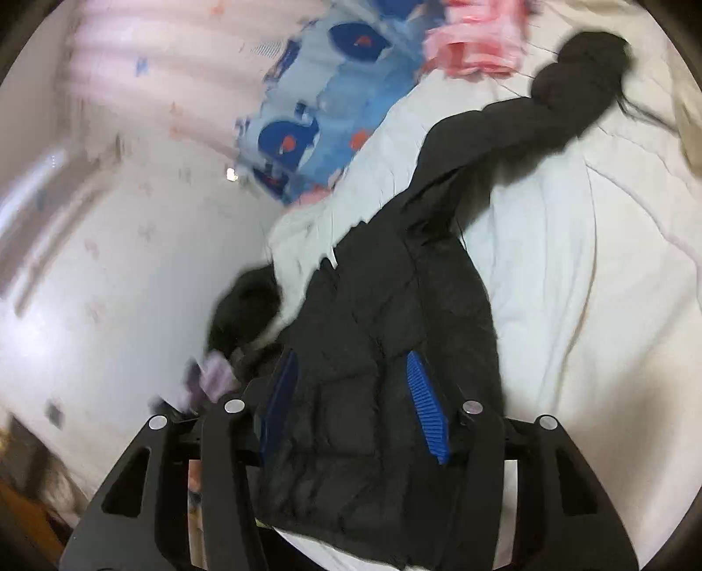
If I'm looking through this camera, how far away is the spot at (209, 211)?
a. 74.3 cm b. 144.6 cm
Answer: b.
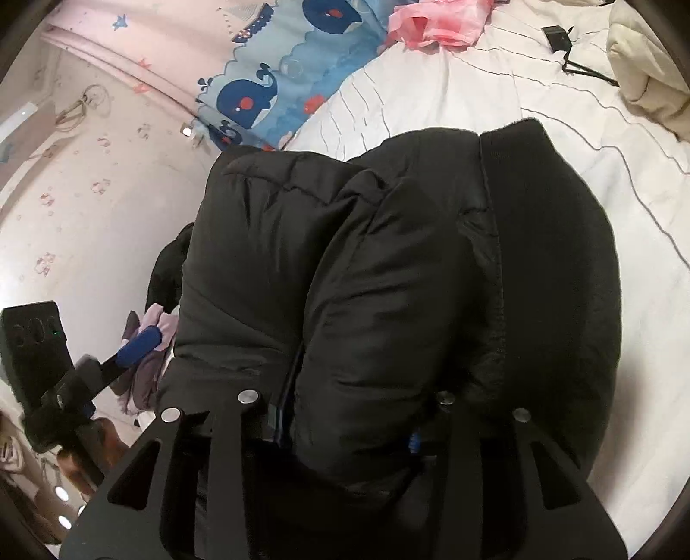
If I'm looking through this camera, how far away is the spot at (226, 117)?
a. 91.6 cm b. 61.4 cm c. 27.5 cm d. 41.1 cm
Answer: a.
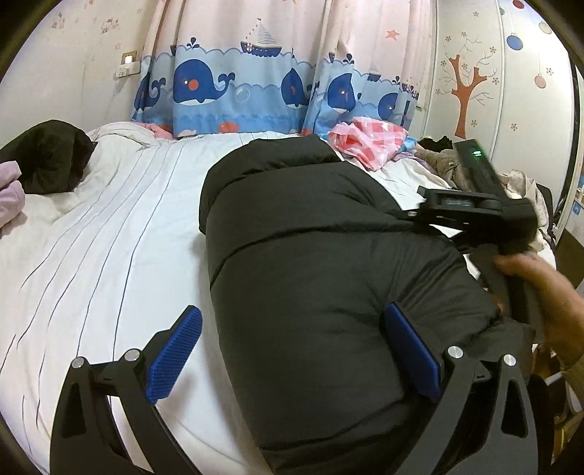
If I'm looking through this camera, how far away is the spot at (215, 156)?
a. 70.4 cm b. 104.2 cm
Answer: a.
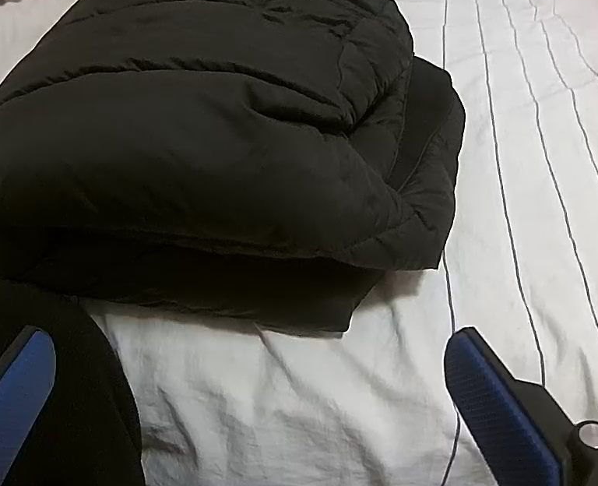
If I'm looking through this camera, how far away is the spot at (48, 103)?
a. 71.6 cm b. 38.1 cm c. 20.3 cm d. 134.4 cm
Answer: c.
